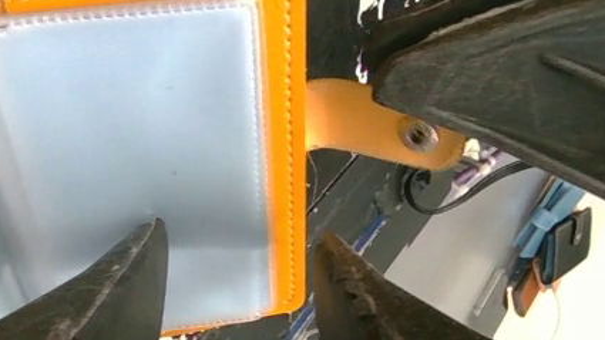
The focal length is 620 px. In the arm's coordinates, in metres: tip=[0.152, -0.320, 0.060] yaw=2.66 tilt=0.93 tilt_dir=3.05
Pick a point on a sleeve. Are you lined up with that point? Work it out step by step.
Sleeve: pixel (108, 131)
Where the gripper would land if it went straight down: (235, 238)
Offset right in the picture ≈ -0.020 m
Offset up in the picture ≈ 0.031 m
Picture right, in the arm's axes = (cos(yaw), sin(yaw)) = (cos(2.66), sin(2.66)) = (-0.886, 0.463)
Picture up, in the arm's axes = (-sin(yaw), cos(yaw)) = (-0.463, -0.886)
Move = offset right × picture right + offset up × picture up = -0.020 × (-0.886, 0.463) + 0.031 × (-0.463, -0.886) = (0.003, -0.037) m
Target = tip + move = (0.152, -0.320) + (0.003, -0.037) = (0.155, -0.357) m
Distance to move = √(0.003² + (-0.037)²) = 0.037 m
Lined up (within 0.02 m)? 0.037 ≥ 0.02, so no
